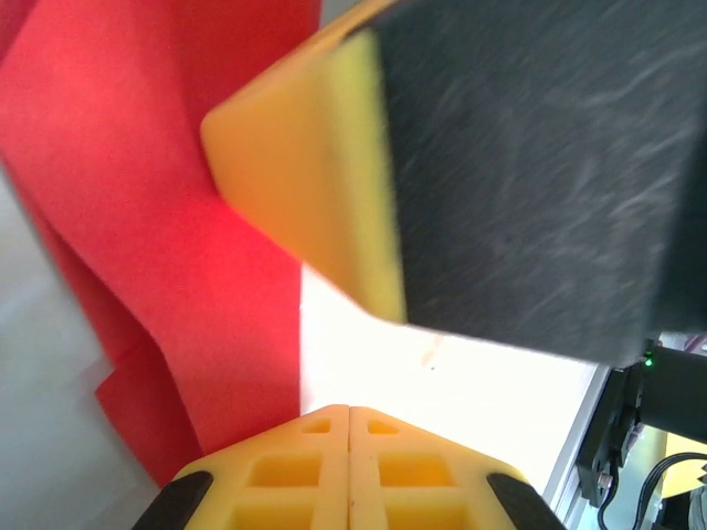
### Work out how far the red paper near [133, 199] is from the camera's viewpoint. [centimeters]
Depth: 6.6 cm.

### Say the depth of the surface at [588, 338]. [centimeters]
It's roughly 4.8 cm from the lens.

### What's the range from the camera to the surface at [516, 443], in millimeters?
Somewhere near 200 mm.

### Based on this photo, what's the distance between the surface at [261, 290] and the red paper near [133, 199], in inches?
Roughly 1.1 in.

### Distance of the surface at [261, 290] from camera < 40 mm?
No.

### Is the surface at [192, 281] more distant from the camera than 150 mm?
No.

